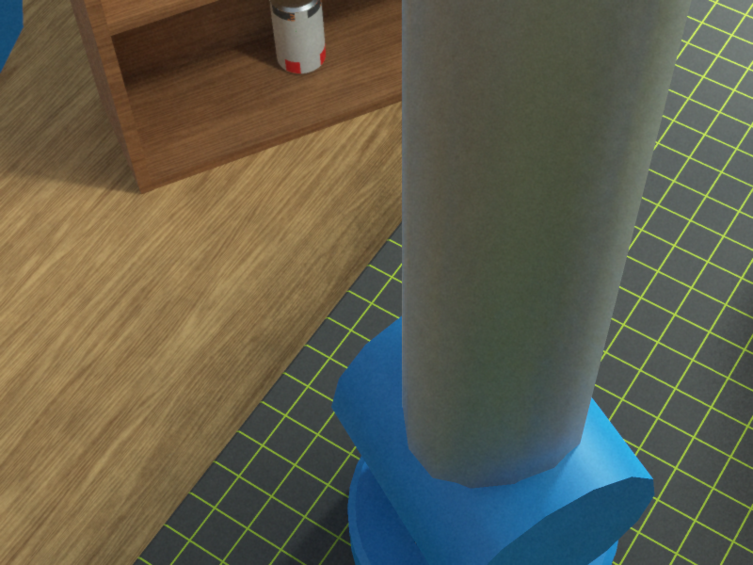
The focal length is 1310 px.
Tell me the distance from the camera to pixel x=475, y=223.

Approximately 40 centimeters.

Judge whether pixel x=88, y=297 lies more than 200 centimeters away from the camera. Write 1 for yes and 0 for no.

0

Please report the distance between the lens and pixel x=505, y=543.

Approximately 54 centimeters.

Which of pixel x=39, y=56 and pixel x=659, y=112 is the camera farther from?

Pixel x=39, y=56.

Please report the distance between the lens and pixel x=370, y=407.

Approximately 59 centimeters.

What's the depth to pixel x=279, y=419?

Approximately 73 centimeters.

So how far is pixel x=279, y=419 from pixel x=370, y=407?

Approximately 15 centimeters.

